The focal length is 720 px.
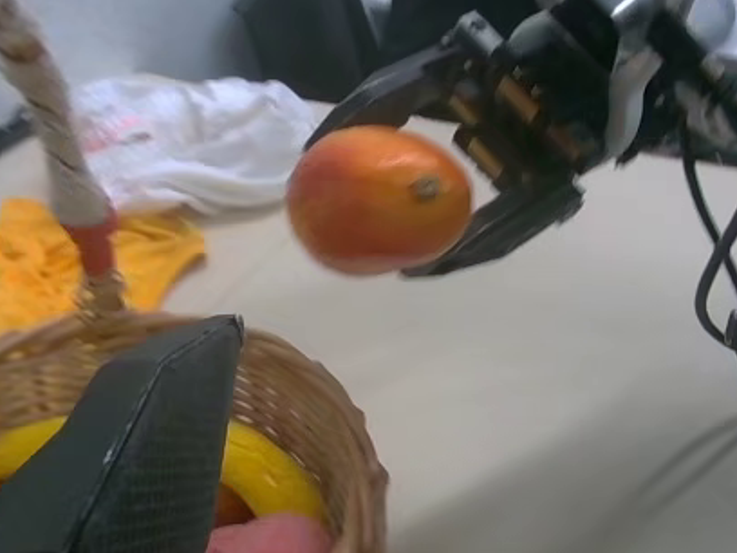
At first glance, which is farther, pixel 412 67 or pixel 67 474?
pixel 412 67

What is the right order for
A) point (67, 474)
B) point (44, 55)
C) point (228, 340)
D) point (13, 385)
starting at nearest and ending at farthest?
point (67, 474) → point (228, 340) → point (44, 55) → point (13, 385)

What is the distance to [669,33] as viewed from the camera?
229 millimetres

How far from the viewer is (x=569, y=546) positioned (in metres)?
0.333

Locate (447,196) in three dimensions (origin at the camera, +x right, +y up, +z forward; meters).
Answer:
(0.023, 0.024, 0.210)

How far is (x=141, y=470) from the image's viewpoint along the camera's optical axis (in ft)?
0.220

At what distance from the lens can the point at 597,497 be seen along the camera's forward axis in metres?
0.357

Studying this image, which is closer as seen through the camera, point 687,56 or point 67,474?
point 67,474

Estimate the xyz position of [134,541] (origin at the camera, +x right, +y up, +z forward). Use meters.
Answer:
(-0.021, -0.024, 0.066)

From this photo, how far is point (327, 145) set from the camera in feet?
0.709

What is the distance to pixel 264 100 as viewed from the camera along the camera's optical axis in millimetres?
706

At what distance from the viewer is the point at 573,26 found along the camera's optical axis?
0.777 ft

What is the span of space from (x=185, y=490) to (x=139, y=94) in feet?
2.517

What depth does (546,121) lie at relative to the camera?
0.251 m

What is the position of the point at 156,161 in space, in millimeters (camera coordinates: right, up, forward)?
(-198, 107, 676)

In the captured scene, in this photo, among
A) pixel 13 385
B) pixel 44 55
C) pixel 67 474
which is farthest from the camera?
pixel 13 385

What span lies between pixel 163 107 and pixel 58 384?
0.475 meters

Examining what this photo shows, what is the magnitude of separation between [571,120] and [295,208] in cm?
10.4

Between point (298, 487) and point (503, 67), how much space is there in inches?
7.18

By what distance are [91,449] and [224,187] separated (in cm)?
59.9

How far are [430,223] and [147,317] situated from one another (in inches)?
6.76

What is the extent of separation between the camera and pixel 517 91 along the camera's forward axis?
0.819ft
